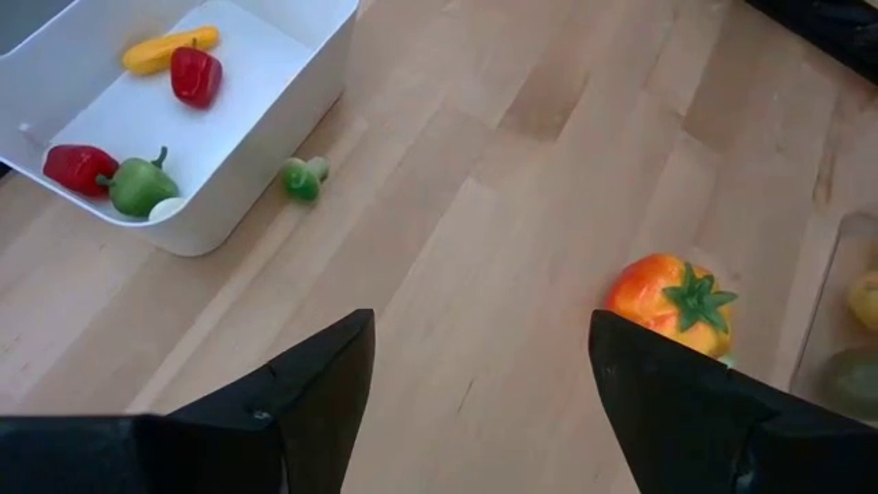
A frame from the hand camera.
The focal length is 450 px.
Would nudging the yellow pepper @ (147, 55) a little to the right in the camera's view make the gap between the yellow pepper @ (147, 55) and the gripper larger or smaller? -> smaller
If the yellow pepper @ (147, 55) must end up exactly halfway across the photo, which way does it travel, left or right? -> right
